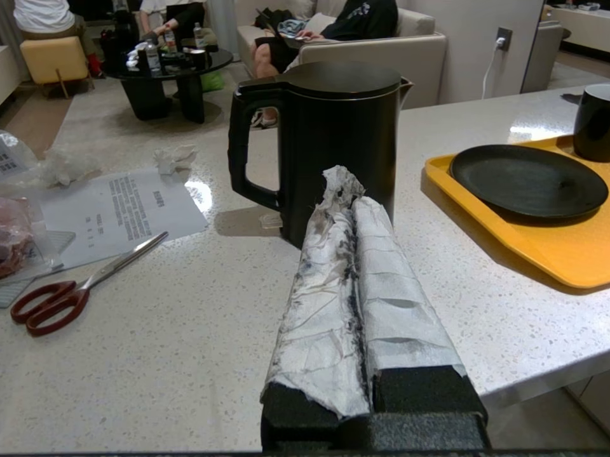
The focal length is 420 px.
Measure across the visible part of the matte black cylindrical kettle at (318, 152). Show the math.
Physical span ≈ 17.6 cm
Opposite edges: (229, 139), (395, 164)
Span in pixels = √((395 − 229)² + (164 − 139)²) = 168 px
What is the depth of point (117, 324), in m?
0.40
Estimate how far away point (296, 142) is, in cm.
41.6
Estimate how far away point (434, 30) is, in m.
2.24
